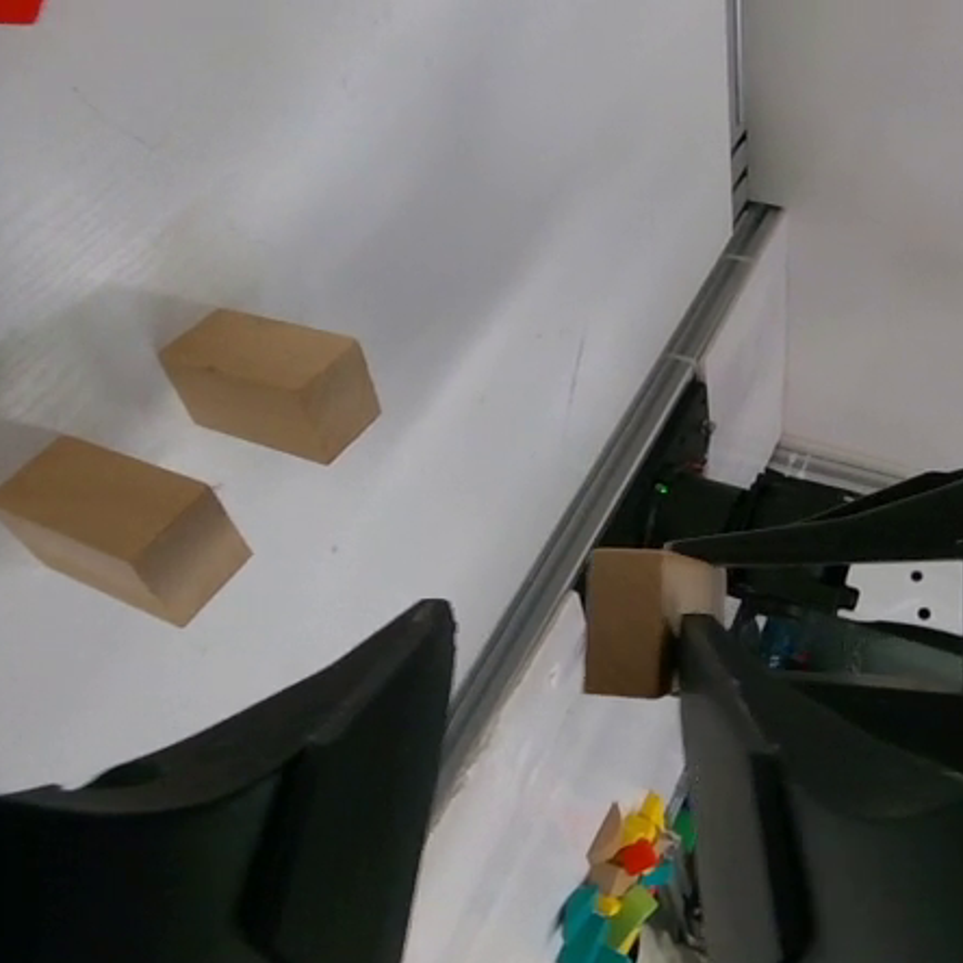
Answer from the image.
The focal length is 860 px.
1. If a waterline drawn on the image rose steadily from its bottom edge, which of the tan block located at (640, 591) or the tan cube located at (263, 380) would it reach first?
the tan block
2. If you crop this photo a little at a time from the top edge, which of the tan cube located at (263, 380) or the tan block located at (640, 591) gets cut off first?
the tan cube
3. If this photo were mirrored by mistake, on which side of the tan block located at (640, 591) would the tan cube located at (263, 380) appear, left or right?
right
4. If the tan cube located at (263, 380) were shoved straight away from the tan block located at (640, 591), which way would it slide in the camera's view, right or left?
left
